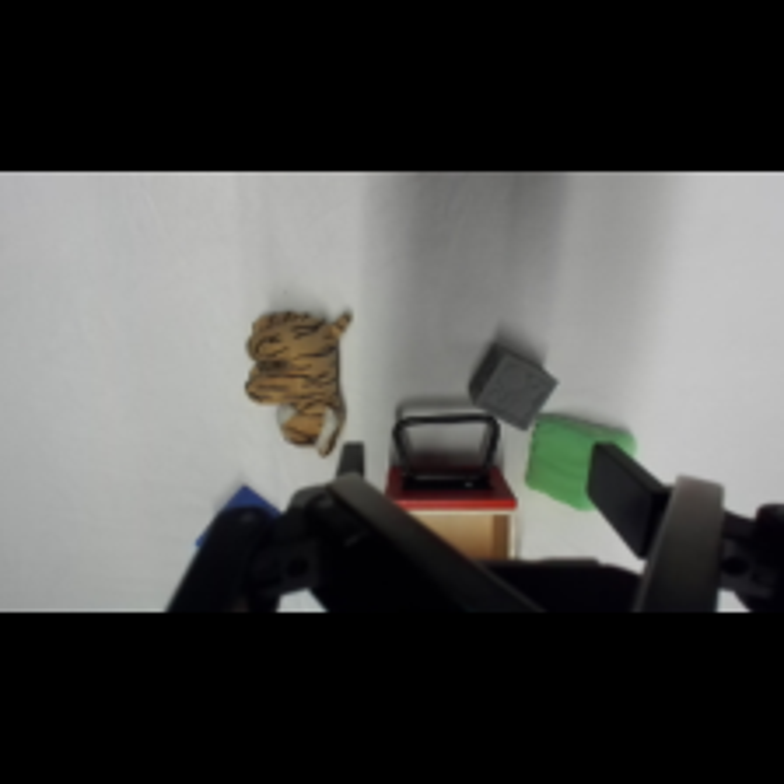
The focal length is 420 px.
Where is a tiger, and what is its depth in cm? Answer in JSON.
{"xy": [295, 372], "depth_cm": 37.6}
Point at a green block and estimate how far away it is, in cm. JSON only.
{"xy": [575, 460], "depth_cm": 41.7}
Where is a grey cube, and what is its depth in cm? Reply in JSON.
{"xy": [512, 379], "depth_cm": 38.3}
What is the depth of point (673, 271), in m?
0.399
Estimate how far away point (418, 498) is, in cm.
38.7
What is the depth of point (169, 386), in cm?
44.8
